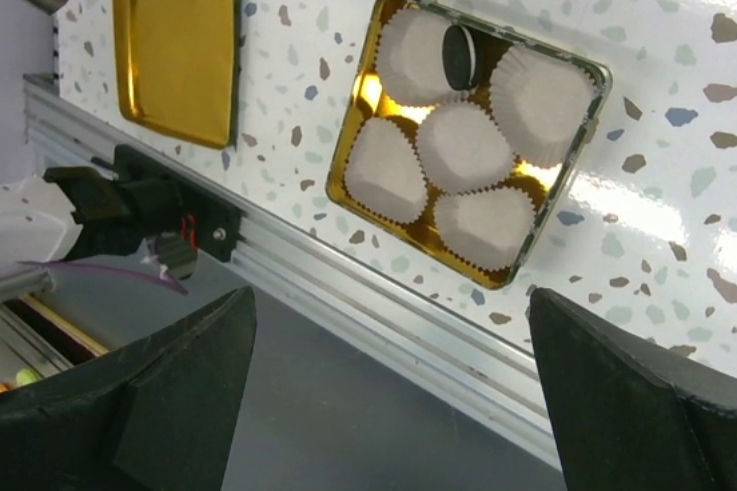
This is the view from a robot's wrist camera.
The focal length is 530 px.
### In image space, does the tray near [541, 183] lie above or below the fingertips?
above

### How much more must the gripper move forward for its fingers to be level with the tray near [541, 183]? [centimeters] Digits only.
18.8

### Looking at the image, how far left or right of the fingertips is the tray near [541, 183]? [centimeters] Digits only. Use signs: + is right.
+10.5

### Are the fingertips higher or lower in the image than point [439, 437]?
higher

